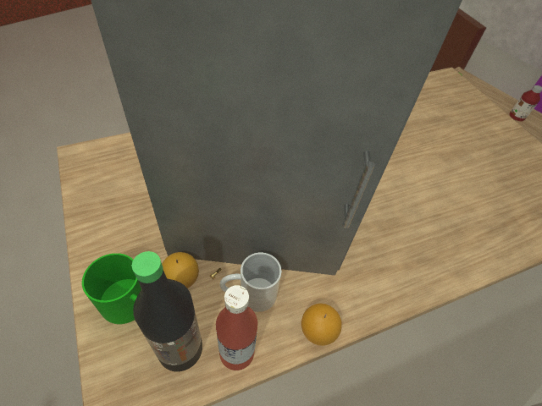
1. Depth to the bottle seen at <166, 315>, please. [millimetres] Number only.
459
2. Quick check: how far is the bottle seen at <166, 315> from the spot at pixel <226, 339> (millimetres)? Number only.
100
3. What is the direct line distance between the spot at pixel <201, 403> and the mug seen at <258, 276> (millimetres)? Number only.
235
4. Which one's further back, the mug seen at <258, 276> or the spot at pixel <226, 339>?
mug seen at <258, 276>
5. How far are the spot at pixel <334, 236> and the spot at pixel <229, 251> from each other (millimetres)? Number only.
203
